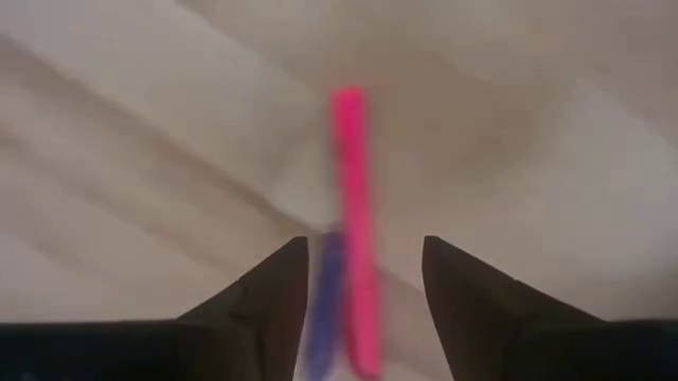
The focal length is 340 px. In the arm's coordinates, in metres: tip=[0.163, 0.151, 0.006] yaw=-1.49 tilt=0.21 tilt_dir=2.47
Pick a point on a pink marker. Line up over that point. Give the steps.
Pink marker: pixel (352, 216)
Going straight down, the gripper lands at: (374, 208)
Gap right in the image ≈ -0.008 m
Gap up in the image ≈ -0.003 m
Image right, in the arm's axes = (cos(yaw), sin(yaw)) = (cos(-1.49), sin(-1.49)) = (0.081, -0.997)
Image up, in the arm's axes = (-sin(yaw), cos(yaw)) = (0.997, 0.081)
Move = gap right × image right + gap up × image up = -0.008 × (0.081, -0.997) + (-0.003) × (0.997, 0.081) = (-0.004, 0.008) m
Target = tip + move = (0.163, 0.151) + (-0.004, 0.008) = (0.159, 0.159) m
Length of the move = √((-0.004)² + 0.008²) = 0.009 m
Already lined up (within 0.02 m)? 0.009 < 0.02, so yes
